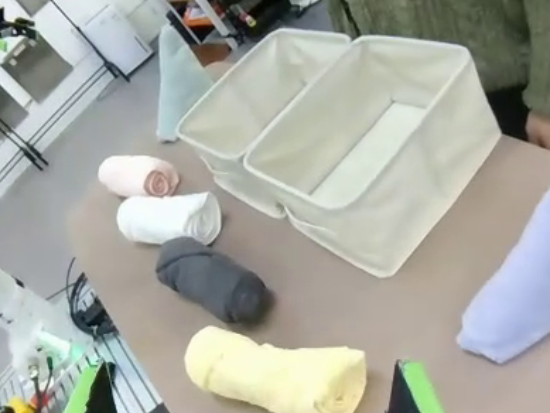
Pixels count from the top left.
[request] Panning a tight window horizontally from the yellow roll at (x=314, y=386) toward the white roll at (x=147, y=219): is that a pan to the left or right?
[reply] left
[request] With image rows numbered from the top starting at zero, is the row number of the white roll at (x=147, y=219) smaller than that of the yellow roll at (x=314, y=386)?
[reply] yes
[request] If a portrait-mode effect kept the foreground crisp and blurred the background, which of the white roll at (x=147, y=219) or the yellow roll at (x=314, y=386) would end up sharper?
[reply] the yellow roll
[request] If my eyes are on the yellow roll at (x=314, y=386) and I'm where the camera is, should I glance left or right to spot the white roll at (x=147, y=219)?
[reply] left
